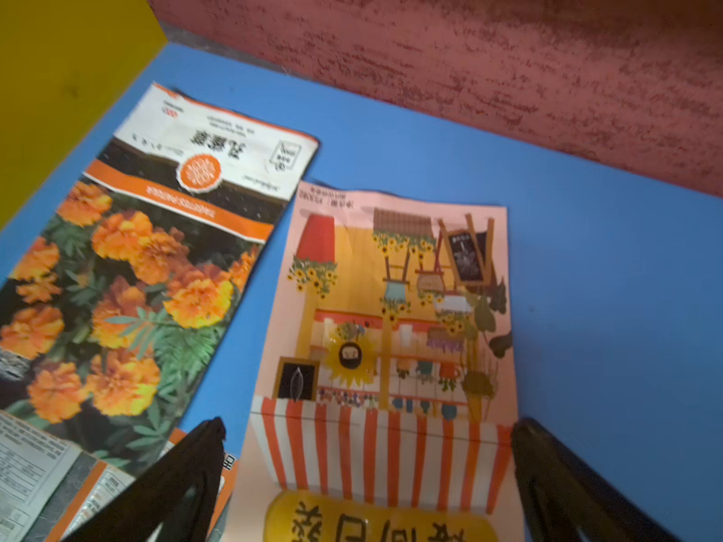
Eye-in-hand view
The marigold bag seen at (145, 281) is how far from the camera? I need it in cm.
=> 14.9 cm
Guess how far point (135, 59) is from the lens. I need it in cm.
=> 20.2 cm
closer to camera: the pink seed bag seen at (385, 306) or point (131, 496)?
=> Point (131, 496)
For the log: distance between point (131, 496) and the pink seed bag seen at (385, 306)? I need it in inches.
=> 4.1 in
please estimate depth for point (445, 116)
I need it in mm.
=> 390 mm
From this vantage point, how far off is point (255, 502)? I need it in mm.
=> 119 mm
